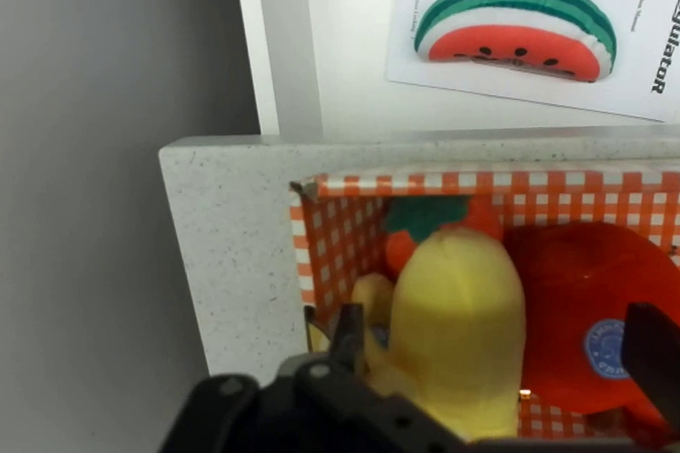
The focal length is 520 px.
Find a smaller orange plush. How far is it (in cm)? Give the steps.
Position in the image: (426, 213)
Endpoints: (386, 240), (492, 203)
Apparent span = sqrt((492 - 386)^2 + (240 - 203)^2) = 112 px
True span: about 4.9 cm
Depth = focal length * true span / apparent span = 520 * 4.9 / 112 = 22.8 cm
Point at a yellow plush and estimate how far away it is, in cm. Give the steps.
Position in the image: (451, 360)
Endpoints: (390, 327), (525, 338)
Apparent span = sqrt((525 - 390)^2 + (338 - 327)^2) = 135 px
True span: about 4.9 cm
Depth = focal length * true span / apparent span = 520 * 4.9 / 135 = 18.9 cm
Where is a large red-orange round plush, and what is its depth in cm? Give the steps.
Position in the image: (593, 268)
Endpoints: (594, 223), (617, 407)
Apparent span = sqrt((617 - 594)^2 + (407 - 223)^2) = 185 px
True span: about 7.7 cm
Depth = focal length * true span / apparent span = 520 * 7.7 / 185 = 21.6 cm
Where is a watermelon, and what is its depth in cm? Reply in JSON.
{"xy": [549, 36], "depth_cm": 32.6}
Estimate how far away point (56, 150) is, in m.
0.310
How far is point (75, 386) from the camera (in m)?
0.327
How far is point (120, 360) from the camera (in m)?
0.366
